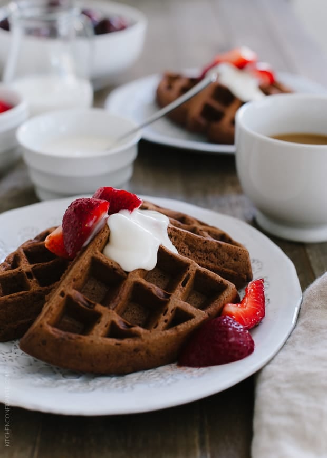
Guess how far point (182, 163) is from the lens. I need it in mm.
647 mm.
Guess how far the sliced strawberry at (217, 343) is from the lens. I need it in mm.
429 mm.
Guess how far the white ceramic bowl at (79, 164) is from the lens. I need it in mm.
568 mm.
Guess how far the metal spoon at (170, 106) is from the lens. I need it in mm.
621 mm.
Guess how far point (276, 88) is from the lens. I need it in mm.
685 mm.
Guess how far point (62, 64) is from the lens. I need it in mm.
719 mm.
